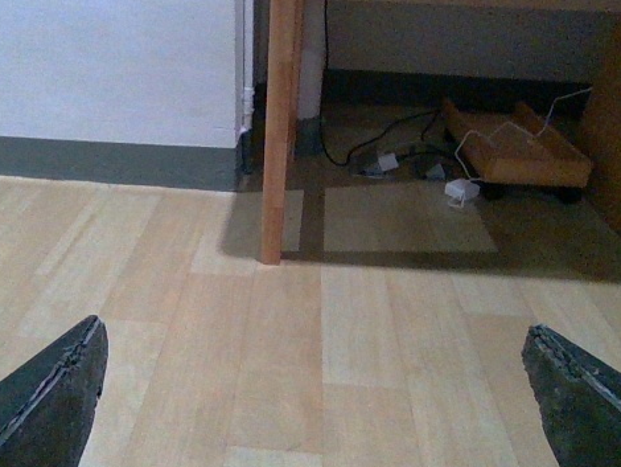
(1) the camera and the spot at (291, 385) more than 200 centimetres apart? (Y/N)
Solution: N
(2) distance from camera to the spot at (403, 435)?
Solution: ~70.4 centimetres
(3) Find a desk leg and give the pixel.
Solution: (282, 90)
